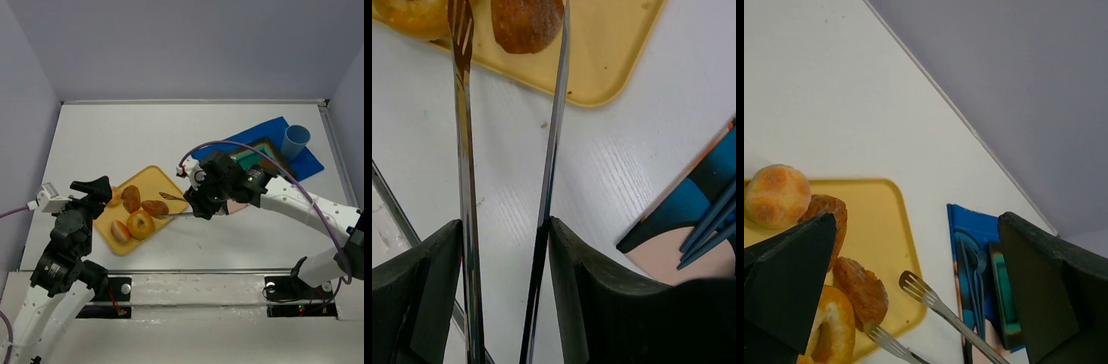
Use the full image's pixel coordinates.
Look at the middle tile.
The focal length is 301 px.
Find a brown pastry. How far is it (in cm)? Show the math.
Position in the image: (527, 23)
Edge pixels: (493, 27), (560, 27)
Size in the image = 560 - 493 = 67 px
Actual size ≈ 5.6 cm
Distance = focal length · actual size / size in the image = 301 · 5.6 / 67 = 25.2 cm
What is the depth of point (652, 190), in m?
0.279
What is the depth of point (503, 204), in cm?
30.0
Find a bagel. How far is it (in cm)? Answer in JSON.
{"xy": [416, 11], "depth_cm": 23.3}
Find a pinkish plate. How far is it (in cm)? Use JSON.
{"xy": [659, 252], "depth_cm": 28.7}
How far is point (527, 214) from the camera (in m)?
0.299
